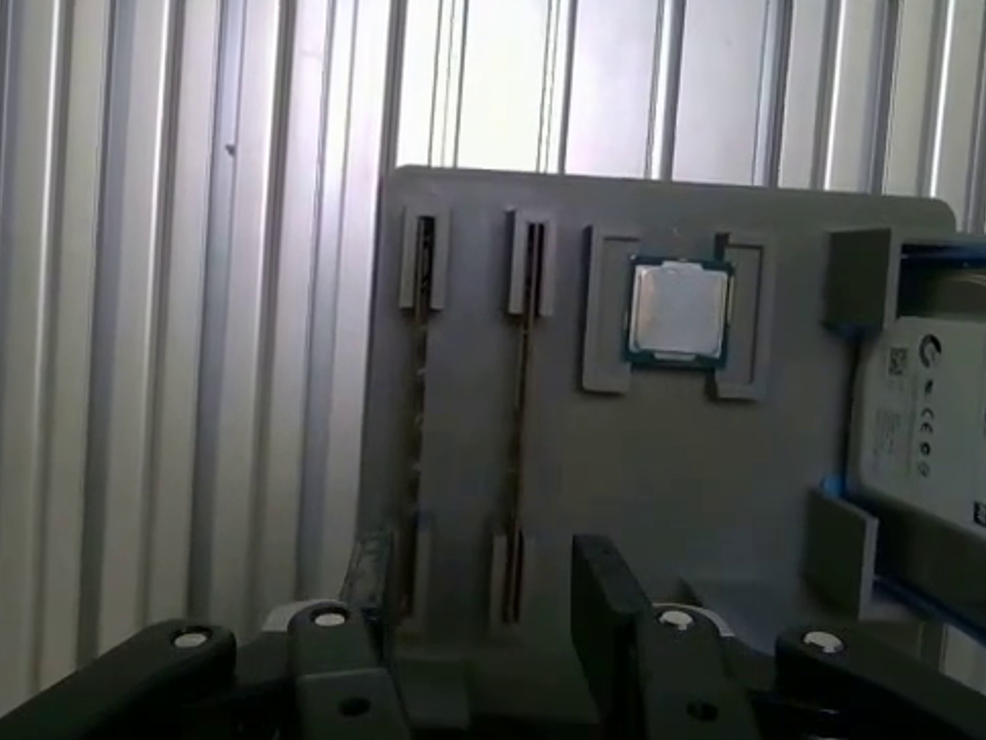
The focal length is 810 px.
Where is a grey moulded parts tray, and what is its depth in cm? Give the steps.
Location: (695, 467)
Opposite edges: (368, 407), (842, 437)
Size in pixels = √((842 - 368)² + (437 - 407)²) = 475 px
Real size ≈ 16.9 cm
Depth = focal length × real size / size in pixels = 810 × 16.9 / 475 = 28.8 cm
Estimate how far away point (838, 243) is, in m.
0.275
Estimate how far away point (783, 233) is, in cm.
28.1
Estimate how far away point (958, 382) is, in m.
0.228
